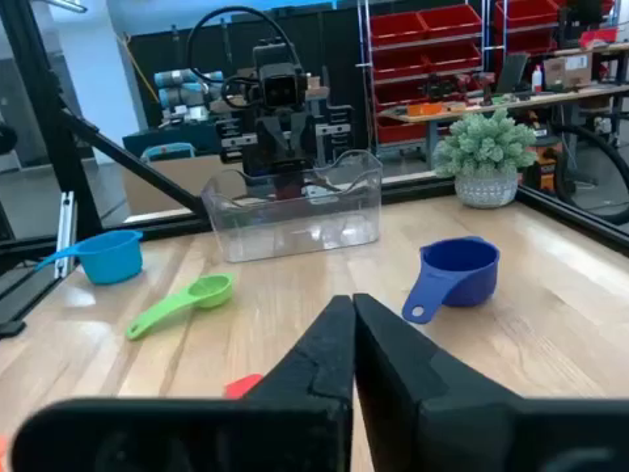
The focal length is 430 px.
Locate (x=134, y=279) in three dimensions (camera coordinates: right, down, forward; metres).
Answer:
(-0.249, 0.061, 0.585)

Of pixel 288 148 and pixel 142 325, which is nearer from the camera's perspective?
pixel 142 325

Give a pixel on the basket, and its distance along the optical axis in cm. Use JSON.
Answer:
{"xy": [299, 209], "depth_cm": 56.1}

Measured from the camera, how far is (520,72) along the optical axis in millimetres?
3142

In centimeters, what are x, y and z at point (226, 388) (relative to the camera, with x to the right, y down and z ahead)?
(-7.3, 12.6, 34.9)

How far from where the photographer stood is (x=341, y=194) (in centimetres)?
55.4

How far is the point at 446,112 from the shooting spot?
9.290ft

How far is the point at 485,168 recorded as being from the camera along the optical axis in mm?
611

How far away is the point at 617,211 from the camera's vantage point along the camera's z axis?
254.9 cm

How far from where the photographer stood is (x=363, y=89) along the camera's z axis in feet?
12.122

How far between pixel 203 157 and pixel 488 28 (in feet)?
8.813

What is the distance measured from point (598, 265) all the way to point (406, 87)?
343.5 cm

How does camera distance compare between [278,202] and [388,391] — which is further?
[278,202]

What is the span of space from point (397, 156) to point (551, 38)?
153.3 cm

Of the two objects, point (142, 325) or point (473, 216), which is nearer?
point (142, 325)

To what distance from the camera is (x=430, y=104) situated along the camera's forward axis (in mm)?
3114

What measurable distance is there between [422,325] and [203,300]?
0.234m

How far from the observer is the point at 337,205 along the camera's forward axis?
56.2cm
